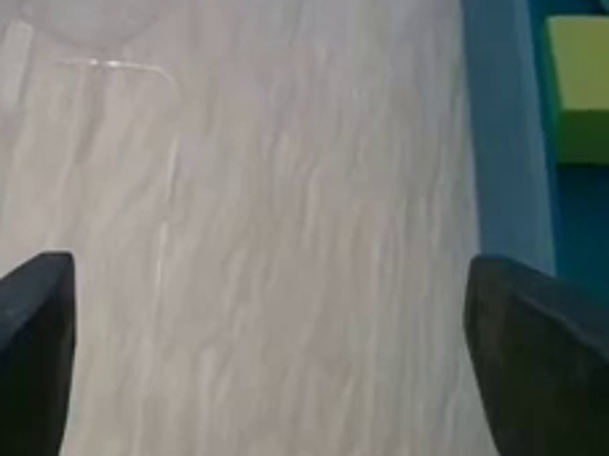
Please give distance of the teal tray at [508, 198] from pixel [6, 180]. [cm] 13.8
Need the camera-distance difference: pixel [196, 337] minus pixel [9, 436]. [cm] 15.4
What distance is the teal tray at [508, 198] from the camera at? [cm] 21.4
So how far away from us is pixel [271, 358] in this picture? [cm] 23.3
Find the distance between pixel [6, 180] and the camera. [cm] 24.3
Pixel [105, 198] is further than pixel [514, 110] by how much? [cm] 3.3
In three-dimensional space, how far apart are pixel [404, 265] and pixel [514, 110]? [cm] 5.7
